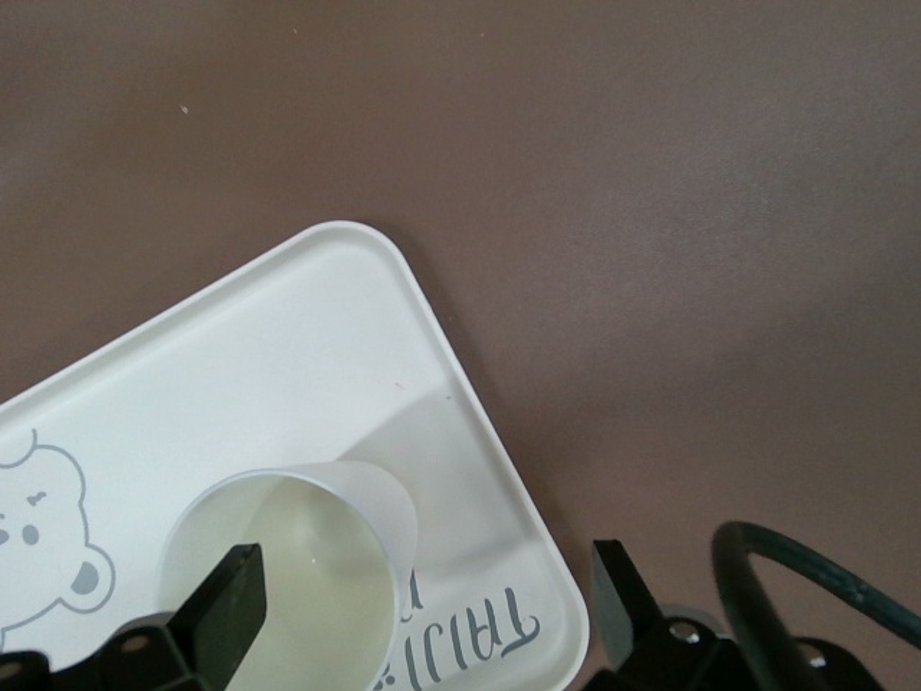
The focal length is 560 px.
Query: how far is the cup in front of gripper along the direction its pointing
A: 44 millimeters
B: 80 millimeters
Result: B: 80 millimeters
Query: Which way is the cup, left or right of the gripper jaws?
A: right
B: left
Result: B: left
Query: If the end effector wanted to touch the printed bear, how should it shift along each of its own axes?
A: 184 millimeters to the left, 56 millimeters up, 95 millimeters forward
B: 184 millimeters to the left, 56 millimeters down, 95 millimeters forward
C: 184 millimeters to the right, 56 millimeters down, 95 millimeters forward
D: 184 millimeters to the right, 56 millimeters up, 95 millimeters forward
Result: B: 184 millimeters to the left, 56 millimeters down, 95 millimeters forward
